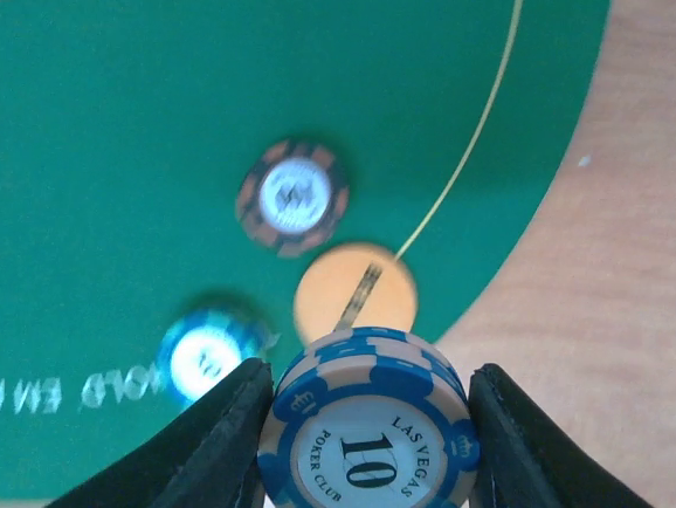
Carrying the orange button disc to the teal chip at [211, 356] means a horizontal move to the left in the frame.
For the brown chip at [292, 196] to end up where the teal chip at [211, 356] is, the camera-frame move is 3.2cm to the left, 6.2cm down and 0.1cm forward.
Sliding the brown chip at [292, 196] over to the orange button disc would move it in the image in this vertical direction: down.
